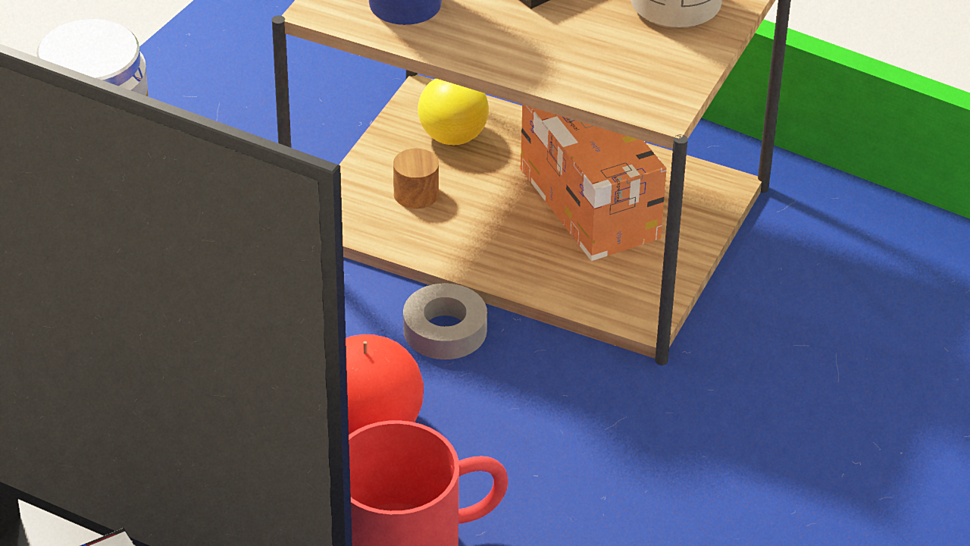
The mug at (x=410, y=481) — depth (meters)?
1.75 metres, roughly.

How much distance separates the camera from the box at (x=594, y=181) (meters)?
Estimated at 1.90 metres.

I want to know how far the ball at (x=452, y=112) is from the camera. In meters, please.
2.00 metres, roughly.

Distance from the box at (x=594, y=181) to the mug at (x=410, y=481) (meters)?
About 0.29 metres, straight-line.

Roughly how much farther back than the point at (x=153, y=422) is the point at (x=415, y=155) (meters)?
My estimate is 0.45 metres.

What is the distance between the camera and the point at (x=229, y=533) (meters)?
1.57 metres from the camera.

